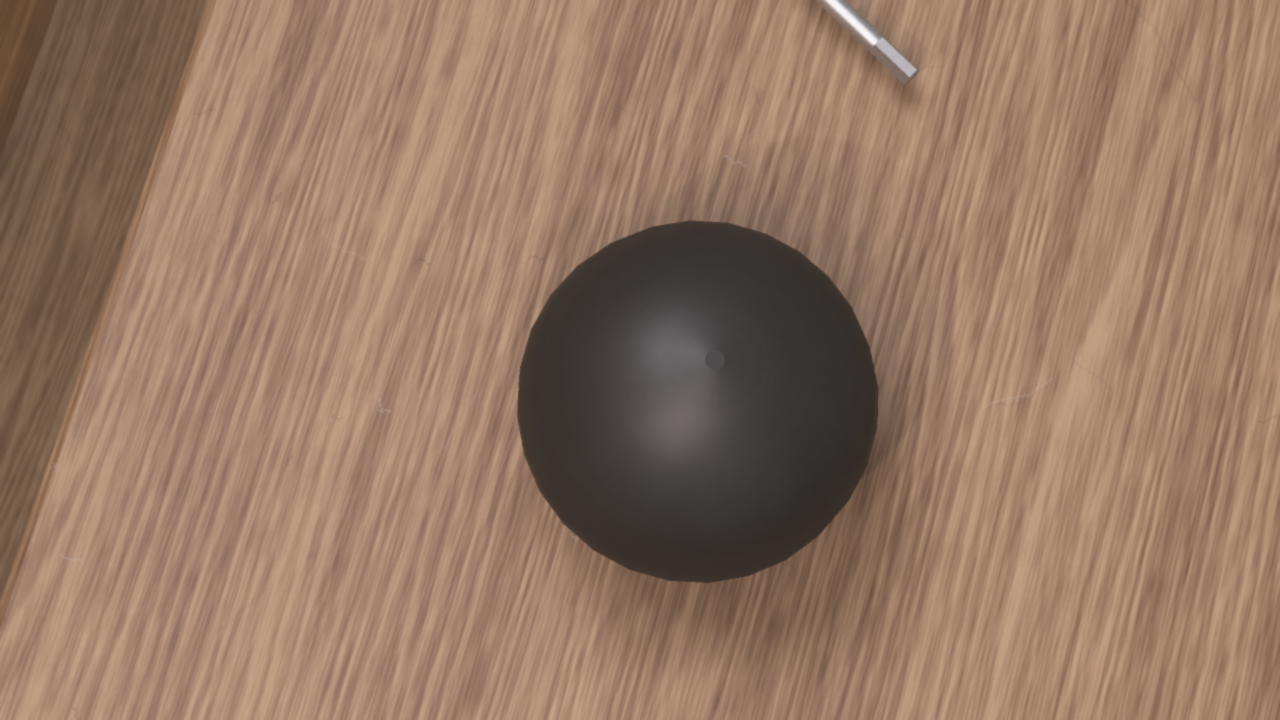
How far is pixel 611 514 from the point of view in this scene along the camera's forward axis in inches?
17.61

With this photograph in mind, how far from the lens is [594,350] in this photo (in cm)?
44.3

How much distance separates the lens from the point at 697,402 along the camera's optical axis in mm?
436

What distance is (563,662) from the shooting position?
490mm

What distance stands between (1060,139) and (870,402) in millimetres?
95

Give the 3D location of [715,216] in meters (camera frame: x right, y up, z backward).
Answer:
(0.015, 0.029, -0.513)

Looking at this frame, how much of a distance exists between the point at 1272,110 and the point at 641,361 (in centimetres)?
16.6

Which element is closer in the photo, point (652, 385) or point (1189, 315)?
point (652, 385)

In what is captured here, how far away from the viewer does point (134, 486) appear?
492 mm

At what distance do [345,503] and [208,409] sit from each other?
0.033 meters

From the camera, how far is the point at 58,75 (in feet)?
4.069

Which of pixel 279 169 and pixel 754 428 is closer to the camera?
pixel 754 428

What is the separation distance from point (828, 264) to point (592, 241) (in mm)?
48

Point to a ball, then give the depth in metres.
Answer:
(697, 401), 0.436 metres

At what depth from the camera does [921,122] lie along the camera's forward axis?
1.708 ft

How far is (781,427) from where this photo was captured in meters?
0.439

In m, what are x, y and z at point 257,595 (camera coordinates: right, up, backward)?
(-0.074, -0.045, -0.489)
